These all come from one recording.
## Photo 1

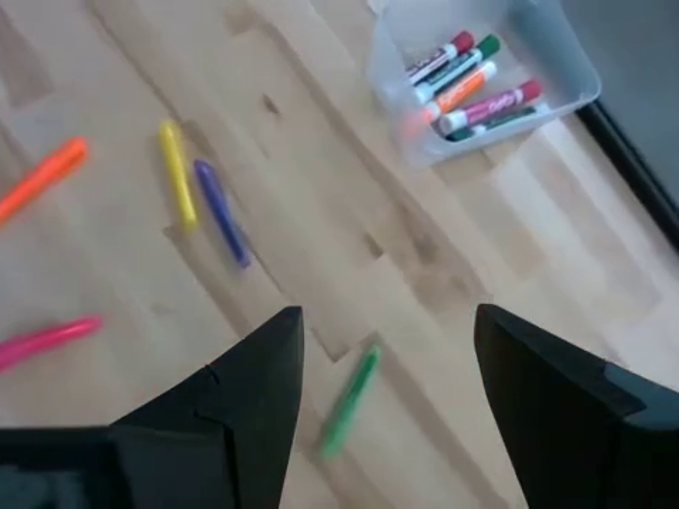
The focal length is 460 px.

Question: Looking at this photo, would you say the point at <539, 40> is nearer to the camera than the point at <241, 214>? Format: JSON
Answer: {"result": false}

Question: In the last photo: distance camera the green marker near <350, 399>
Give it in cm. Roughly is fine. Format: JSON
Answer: {"result_cm": 34}

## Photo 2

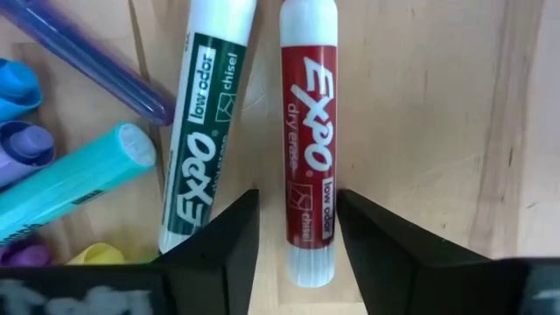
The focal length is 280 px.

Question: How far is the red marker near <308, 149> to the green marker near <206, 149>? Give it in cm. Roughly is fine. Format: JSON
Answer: {"result_cm": 3}

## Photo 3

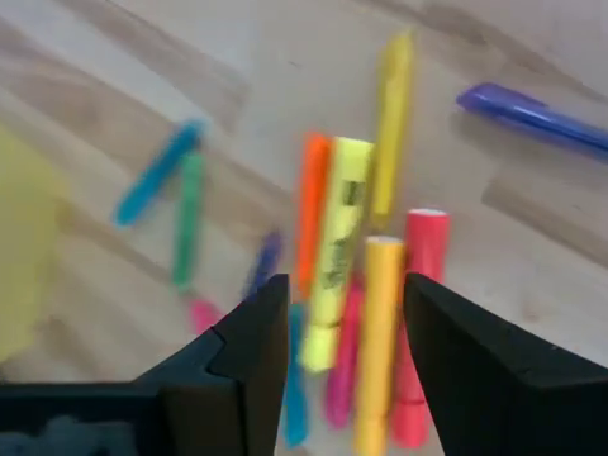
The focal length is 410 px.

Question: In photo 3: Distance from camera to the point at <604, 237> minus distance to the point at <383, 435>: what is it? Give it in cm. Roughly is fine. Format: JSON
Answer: {"result_cm": -4}

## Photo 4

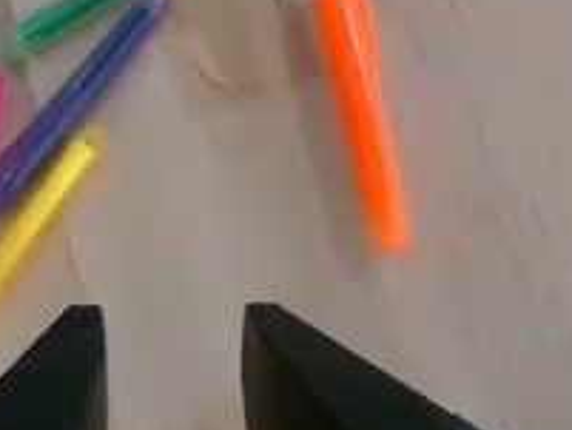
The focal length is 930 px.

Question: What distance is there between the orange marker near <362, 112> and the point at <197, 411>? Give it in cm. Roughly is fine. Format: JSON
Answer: {"result_cm": 10}

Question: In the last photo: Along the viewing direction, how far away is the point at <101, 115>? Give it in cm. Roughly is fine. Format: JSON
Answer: {"result_cm": 28}

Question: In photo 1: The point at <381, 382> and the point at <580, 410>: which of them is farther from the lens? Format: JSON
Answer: {"result": "point at <381, 382>"}

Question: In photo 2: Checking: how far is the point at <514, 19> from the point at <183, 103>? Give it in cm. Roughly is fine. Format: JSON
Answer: {"result_cm": 11}

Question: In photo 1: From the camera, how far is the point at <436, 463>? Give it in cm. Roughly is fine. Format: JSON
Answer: {"result_cm": 35}

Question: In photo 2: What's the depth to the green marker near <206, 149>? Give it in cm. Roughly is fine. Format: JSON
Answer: {"result_cm": 9}

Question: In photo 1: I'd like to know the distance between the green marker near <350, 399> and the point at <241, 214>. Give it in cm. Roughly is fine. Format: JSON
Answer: {"result_cm": 16}

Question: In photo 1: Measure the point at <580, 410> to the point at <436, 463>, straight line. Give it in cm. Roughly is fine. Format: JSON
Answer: {"result_cm": 31}

